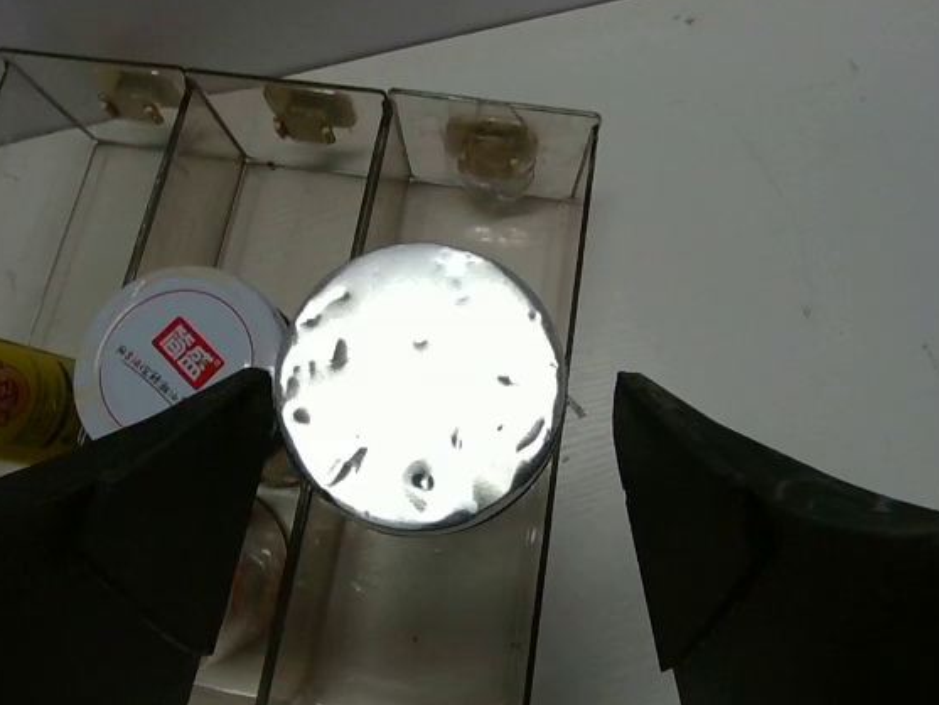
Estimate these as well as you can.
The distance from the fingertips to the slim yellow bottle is 14.1 centimeters.
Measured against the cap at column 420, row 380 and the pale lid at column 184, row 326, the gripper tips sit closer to the cap.
